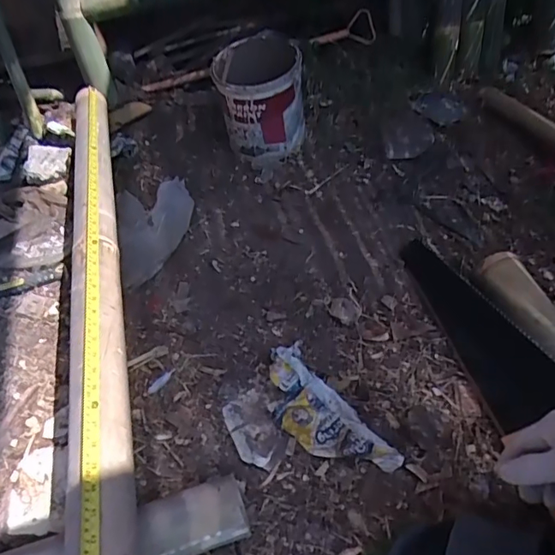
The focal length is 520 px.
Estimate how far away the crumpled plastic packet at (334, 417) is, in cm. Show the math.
Endpoints: (273, 348), (389, 472)
Physical size ≈ 23.3 cm
Size in pixels = √((389 − 273)² + (472 − 348)²) = 170 px
Depth = focal length × physical size / size in pixels = 520 × 23.3 / 170 = 71.3 cm
